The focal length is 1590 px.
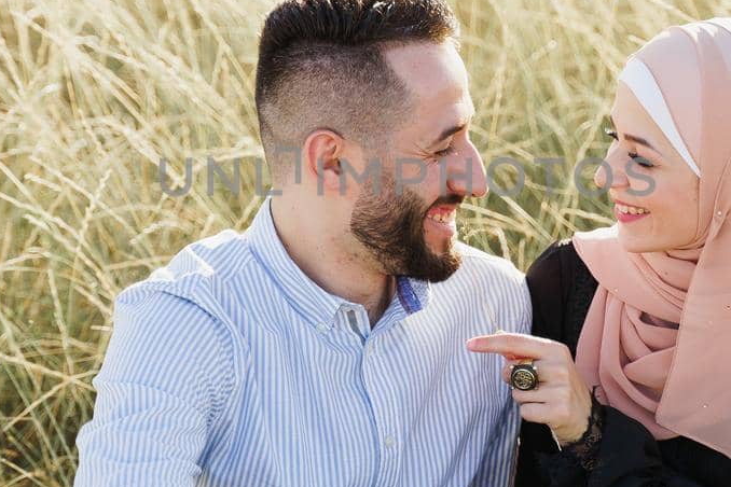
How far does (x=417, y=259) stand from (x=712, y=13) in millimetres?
2103

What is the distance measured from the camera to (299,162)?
249cm

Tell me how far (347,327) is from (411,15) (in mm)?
496

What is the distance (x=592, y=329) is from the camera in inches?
109

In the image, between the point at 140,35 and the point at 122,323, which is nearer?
the point at 122,323

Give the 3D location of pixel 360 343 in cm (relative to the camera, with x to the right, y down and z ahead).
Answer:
(-1, 15, 246)

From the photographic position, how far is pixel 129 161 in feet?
13.0

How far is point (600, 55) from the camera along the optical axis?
13.0 ft

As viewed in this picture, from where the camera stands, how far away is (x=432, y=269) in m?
2.47

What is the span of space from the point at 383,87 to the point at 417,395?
487 millimetres

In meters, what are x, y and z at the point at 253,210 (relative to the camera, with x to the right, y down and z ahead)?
(-0.27, -0.08, 3.85)

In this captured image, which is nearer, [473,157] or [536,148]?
[473,157]

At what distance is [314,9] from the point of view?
2473mm

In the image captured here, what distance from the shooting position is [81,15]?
4109 millimetres

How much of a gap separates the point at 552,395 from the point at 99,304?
1494 millimetres

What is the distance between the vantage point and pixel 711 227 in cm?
259

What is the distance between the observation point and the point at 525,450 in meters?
2.67

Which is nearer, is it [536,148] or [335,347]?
[335,347]

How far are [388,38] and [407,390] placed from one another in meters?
0.55

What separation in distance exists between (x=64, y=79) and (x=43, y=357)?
97 cm

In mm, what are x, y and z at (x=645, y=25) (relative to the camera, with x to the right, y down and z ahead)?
(707, -552, 3991)
